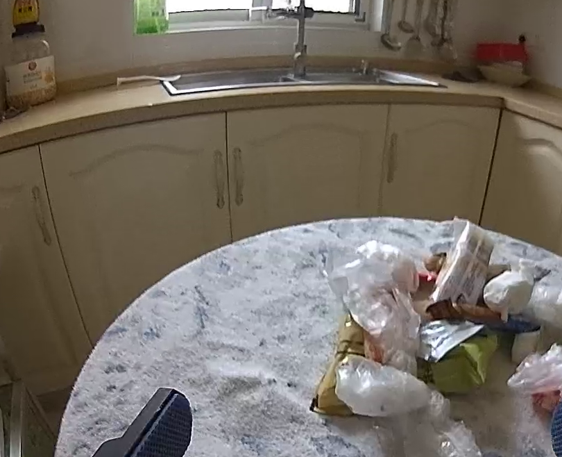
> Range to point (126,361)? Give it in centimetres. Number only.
32.9
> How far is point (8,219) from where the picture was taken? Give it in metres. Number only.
0.795
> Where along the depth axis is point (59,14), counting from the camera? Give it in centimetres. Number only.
106.1
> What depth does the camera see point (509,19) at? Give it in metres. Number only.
1.534
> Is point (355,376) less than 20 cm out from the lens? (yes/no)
no
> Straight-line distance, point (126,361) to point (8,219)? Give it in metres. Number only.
0.666
